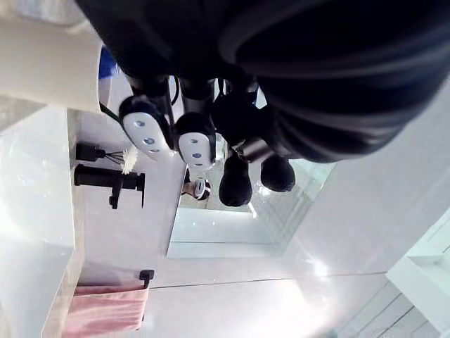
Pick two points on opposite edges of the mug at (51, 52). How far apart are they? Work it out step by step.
Physical span: about 7.8 cm
Edges: (42, 103), (56, 25)
Apparent span = sqrt((56 - 42)^2 + (103 - 25)^2) = 79 px
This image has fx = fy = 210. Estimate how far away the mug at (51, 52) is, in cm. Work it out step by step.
Distance from the camera = focal length * physical span / apparent span = 210 * 7.8 / 79 = 20.7 cm
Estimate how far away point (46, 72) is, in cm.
19.8
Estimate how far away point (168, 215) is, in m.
0.806
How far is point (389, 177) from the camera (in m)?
1.050
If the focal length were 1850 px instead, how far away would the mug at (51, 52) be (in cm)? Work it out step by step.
Distance from the camera = focal length * physical span / apparent span = 1850 * 7.8 / 79 = 182.7 cm
